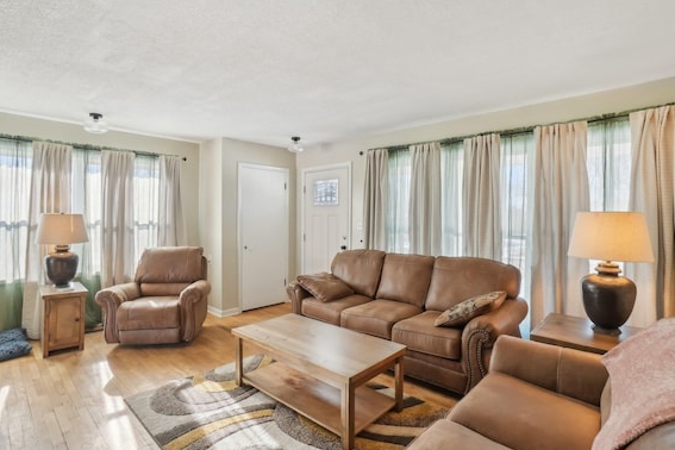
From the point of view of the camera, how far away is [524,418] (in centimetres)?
144

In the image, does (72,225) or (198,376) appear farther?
(72,225)

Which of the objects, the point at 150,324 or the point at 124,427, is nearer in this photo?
the point at 124,427

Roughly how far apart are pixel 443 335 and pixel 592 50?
2146 mm

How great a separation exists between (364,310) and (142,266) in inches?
105

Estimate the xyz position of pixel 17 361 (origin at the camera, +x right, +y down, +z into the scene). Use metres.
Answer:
(-2.89, 1.23, 3.04)

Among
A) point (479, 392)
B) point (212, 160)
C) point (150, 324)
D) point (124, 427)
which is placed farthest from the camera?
point (212, 160)

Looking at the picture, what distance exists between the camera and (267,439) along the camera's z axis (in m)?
2.01

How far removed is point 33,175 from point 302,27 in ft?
11.6

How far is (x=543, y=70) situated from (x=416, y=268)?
198 cm

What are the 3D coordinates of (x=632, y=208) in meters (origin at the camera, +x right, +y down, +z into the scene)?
(2.28, -0.12, 2.61)

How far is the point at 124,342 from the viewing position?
332cm

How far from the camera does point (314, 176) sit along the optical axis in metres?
5.11

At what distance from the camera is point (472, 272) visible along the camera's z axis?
3.10 meters

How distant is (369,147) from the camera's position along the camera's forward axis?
4.43 meters

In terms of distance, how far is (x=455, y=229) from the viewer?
3.65 metres

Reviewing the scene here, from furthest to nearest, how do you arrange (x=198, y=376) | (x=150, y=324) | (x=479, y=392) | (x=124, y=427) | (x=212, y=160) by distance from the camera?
1. (x=212, y=160)
2. (x=150, y=324)
3. (x=198, y=376)
4. (x=124, y=427)
5. (x=479, y=392)

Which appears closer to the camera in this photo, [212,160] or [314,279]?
[314,279]

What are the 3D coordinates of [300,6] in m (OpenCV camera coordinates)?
(-0.19, -1.11, 1.71)

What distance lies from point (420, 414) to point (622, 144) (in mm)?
2626

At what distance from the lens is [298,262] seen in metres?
5.43

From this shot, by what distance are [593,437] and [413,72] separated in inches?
91.8

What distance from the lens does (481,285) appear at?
2994mm
